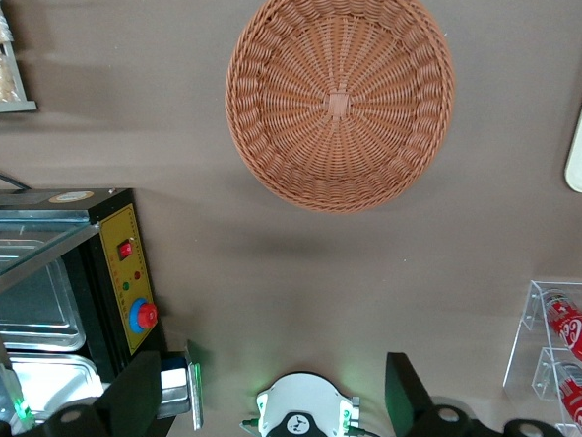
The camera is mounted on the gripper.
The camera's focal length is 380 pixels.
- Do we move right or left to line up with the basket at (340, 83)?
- Right
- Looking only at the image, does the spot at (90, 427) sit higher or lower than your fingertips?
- Lower
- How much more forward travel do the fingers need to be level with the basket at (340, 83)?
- 0.396 metres
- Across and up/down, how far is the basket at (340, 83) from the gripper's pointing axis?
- 0.063 metres right, 0.198 metres up
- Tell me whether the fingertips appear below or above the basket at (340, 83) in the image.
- Below
